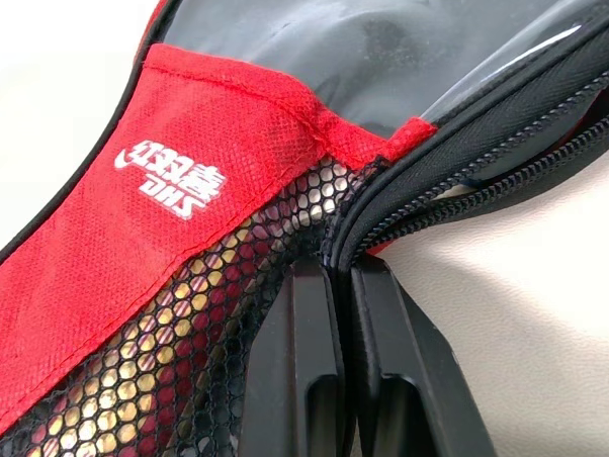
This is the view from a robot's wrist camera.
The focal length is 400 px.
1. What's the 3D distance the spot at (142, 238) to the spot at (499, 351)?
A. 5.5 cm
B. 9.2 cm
B.
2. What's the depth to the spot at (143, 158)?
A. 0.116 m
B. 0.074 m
A.
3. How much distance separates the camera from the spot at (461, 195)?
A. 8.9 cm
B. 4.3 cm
A.
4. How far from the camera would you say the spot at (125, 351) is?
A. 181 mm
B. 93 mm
B.
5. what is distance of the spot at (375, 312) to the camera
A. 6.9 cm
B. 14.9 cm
A.
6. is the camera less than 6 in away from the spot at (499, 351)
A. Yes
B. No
A.
